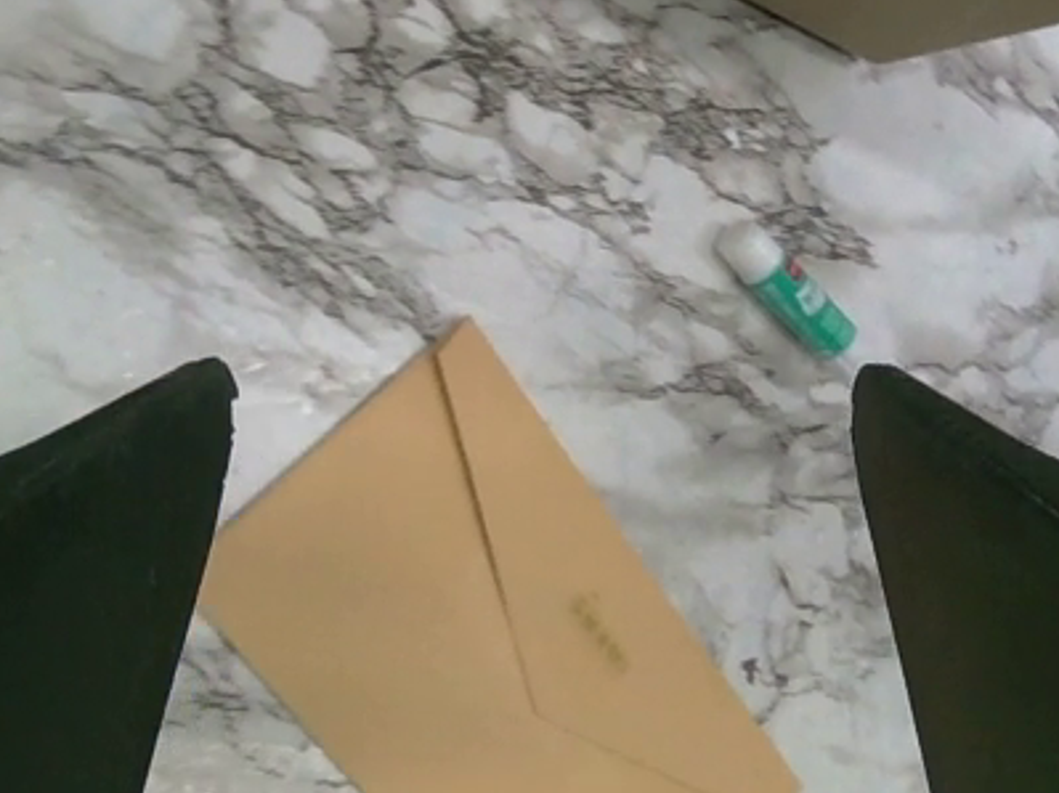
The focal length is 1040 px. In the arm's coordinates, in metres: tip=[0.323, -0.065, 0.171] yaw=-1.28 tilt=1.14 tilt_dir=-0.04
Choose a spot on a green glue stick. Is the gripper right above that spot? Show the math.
Green glue stick: pixel (776, 277)
Going straight down, the gripper lands at: (215, 403)
Offset right in the picture ≈ 0.193 m
Offset up in the picture ≈ 0.048 m
Picture right, in the arm's axes = (cos(yaw), sin(yaw)) = (cos(-1.28), sin(-1.28)) = (0.287, -0.958)
Picture up, in the arm's axes = (-sin(yaw), cos(yaw)) = (0.958, 0.287)
Move = offset right * picture right + offset up * picture up = 0.193 * (0.287, -0.958) + 0.048 * (0.958, 0.287) = (0.101, -0.171) m
Target = tip + move = (0.323, -0.065) + (0.101, -0.171) = (0.424, -0.236) m
Distance to move = sqrt(0.101^2 + (-0.171)^2) = 0.199 m
Lined up (within 0.02 m)? 0.199 >= 0.02, so no
